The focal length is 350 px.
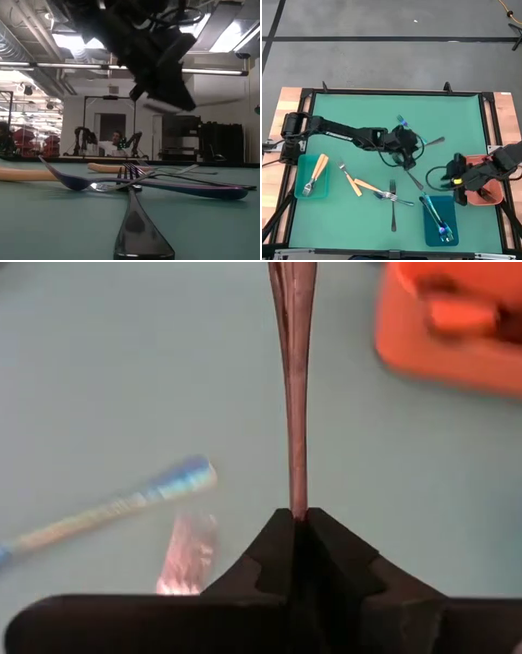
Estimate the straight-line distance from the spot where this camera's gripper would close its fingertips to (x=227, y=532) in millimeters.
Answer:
116

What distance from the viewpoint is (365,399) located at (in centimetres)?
27.8

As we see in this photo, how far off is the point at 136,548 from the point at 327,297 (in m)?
0.282

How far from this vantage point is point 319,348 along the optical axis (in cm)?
30.4

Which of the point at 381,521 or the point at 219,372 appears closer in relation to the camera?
the point at 381,521

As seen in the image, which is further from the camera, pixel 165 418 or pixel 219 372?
pixel 219 372

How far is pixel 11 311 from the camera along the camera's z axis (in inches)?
11.95

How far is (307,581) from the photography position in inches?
3.59

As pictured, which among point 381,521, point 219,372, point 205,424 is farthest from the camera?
point 219,372

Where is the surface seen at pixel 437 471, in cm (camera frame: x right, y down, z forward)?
(12.6, 1.0, 24.8)

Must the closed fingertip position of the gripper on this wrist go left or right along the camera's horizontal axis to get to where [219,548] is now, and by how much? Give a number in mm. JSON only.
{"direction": "left", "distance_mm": 36}

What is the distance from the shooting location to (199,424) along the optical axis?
0.257 metres

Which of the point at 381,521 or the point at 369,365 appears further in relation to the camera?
the point at 369,365

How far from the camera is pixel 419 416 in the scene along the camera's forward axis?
273 mm

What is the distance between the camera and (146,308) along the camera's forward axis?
316 millimetres

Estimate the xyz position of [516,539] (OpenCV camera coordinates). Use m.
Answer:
(0.167, 0.053, 0.226)

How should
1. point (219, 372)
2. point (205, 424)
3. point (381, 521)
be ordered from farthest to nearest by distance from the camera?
1. point (219, 372)
2. point (205, 424)
3. point (381, 521)

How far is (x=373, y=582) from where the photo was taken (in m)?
0.062

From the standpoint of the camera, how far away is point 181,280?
33.9cm

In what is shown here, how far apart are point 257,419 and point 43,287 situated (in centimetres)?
24.2

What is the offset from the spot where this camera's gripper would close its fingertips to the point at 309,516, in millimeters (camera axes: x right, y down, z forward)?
(2, -4, -12)

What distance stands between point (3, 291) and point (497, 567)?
447mm

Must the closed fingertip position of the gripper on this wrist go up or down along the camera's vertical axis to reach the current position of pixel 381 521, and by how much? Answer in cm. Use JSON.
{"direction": "down", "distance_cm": 2.1}

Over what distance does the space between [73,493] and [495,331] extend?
368 millimetres

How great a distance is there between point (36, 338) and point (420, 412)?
0.317 meters

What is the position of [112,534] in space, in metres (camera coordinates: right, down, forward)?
(-0.090, 0.047, 0.213)
